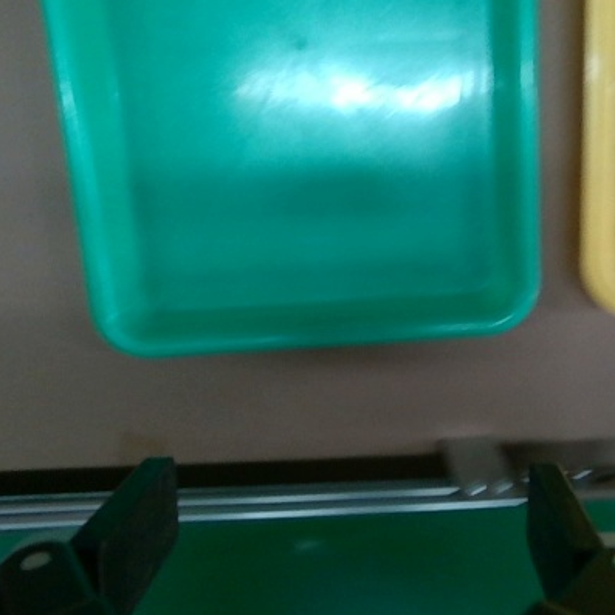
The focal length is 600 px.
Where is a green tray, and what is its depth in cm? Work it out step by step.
Position in the image: (295, 67)
Opposite edges: (62, 120), (534, 118)
Apparent span = sqrt((534 - 62)^2 + (120 - 118)^2) = 472 px
True span ≈ 25.0 cm
Distance from the camera = focal length * true span / apparent span = 600 * 25.0 / 472 = 31.8 cm
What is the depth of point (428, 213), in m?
0.354
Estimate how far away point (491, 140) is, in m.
0.345
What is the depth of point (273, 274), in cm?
35.7
